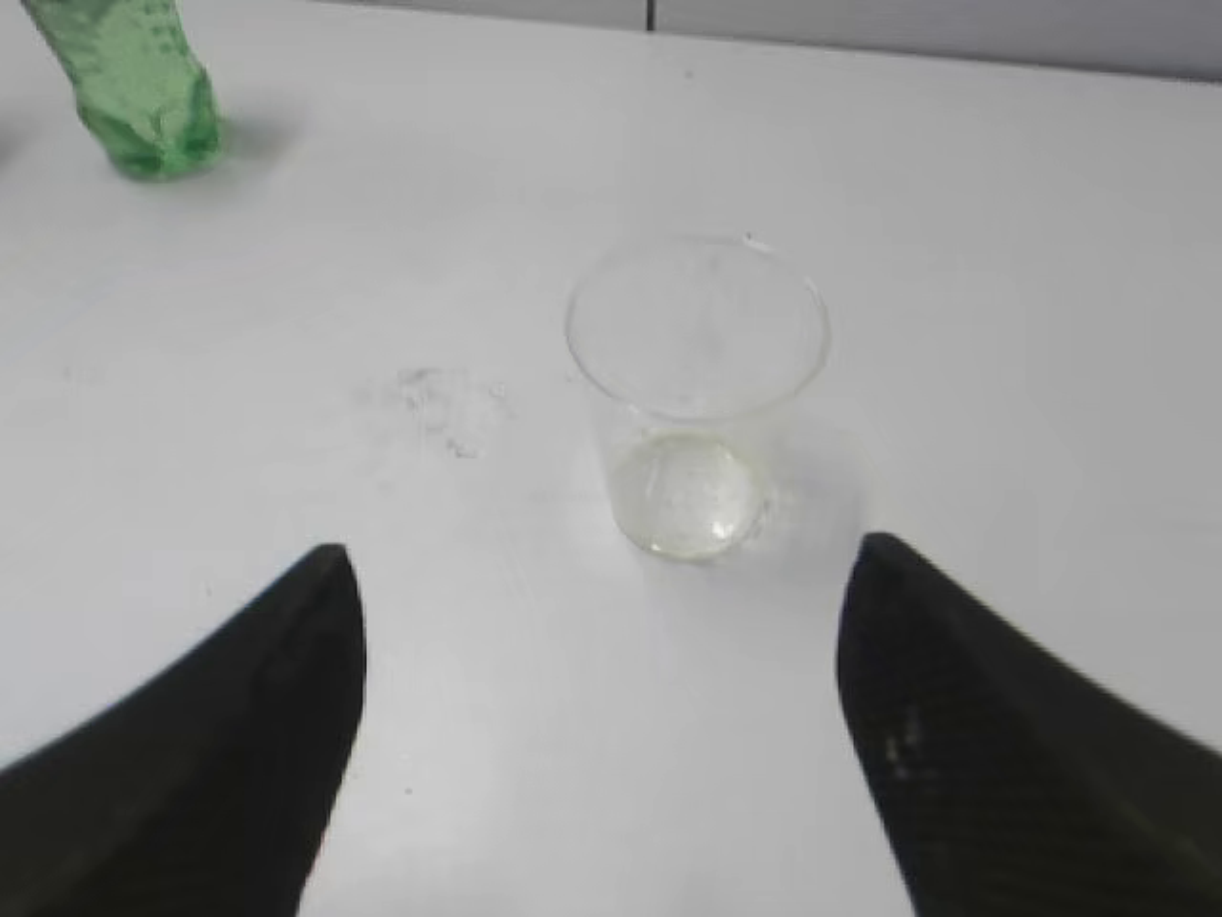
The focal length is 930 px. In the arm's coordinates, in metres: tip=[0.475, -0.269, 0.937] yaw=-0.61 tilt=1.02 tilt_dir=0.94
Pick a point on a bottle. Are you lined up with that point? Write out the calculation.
Bottle: at (146, 100)
Going straight down, the gripper lands at: (571, 853)
Gap right in the image ≈ -0.194 m
Gap up in the image ≈ 0.314 m
Image right, in the arm's axes = (cos(yaw), sin(yaw)) = (cos(-0.61), sin(-0.61)) = (0.820, -0.573)
Image up, in the arm's axes = (-sin(yaw), cos(yaw)) = (0.573, 0.820)
Move = gap right · image right + gap up · image up = -0.194 · (0.820, -0.573) + 0.314 · (0.573, 0.820) = (0.021, 0.369) m
Goal = tip + move = (0.475, -0.269) + (0.021, 0.369) = (0.496, 0.100) m
Length of the move = √(0.021² + 0.369²) = 0.370 m
Lined up (within 0.02 m)? 0.370 ≥ 0.02, so no
